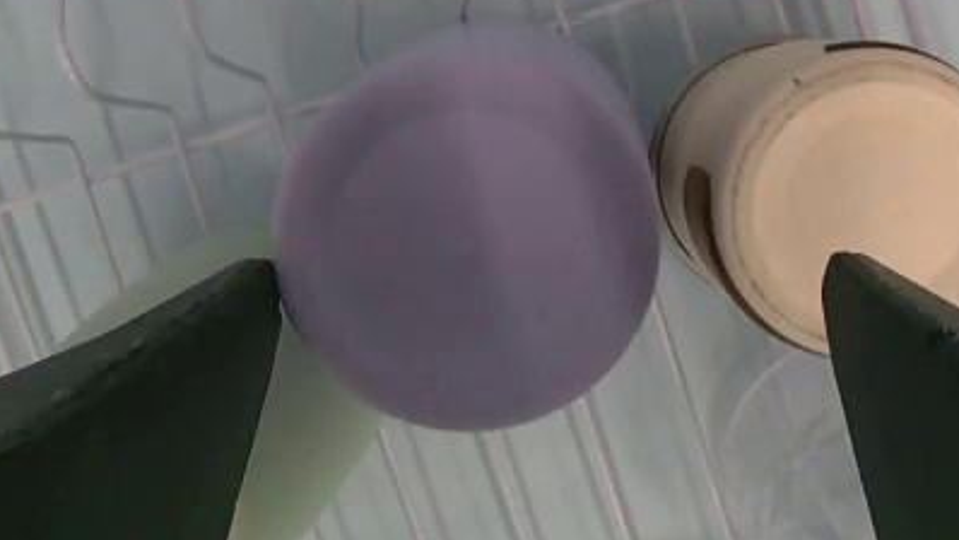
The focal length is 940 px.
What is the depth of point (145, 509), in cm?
10.5
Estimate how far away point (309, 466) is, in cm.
19.3
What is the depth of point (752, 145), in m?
0.191
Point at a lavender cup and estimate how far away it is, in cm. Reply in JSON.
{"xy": [468, 227], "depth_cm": 14.7}
